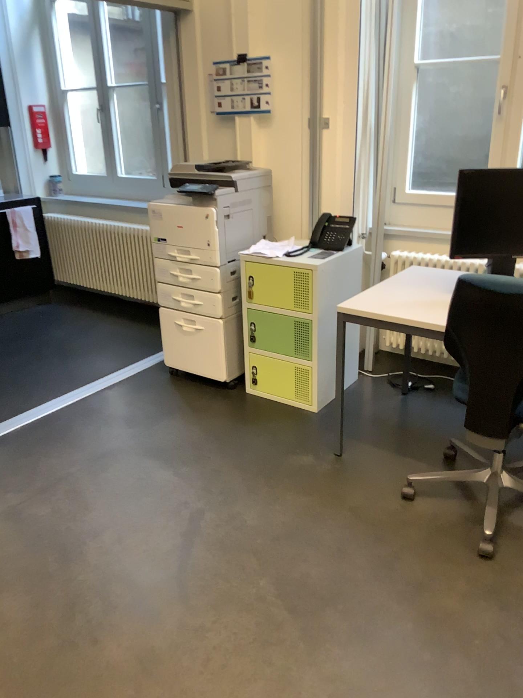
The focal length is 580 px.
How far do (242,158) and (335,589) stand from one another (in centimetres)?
257

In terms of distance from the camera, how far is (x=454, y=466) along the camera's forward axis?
8.09 feet

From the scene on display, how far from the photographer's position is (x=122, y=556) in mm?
2096

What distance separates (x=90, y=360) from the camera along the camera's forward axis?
12.6ft

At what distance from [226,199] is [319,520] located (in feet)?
5.60

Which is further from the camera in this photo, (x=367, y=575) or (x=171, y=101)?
(x=171, y=101)

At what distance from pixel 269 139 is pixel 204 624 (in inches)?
103

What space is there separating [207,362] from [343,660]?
196 cm

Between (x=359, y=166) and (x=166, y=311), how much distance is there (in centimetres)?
136

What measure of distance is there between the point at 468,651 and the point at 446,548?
0.43 metres

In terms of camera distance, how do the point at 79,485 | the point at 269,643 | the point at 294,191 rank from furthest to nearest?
the point at 294,191
the point at 79,485
the point at 269,643

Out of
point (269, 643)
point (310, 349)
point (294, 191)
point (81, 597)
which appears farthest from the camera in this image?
point (294, 191)

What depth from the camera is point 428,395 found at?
326 centimetres

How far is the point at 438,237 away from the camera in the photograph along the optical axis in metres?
3.42

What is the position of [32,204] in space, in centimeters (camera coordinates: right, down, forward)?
(-188, -113, 478)

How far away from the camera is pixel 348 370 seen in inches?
129

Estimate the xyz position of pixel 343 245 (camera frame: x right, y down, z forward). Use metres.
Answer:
(0.44, -0.51, 3.06)

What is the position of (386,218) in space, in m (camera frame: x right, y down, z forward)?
(0.79, -0.77, 3.62)

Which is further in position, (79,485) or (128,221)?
(128,221)

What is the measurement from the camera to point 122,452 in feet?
9.07

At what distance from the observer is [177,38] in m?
3.58

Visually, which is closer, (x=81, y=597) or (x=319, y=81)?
(x=81, y=597)

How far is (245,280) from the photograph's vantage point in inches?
124
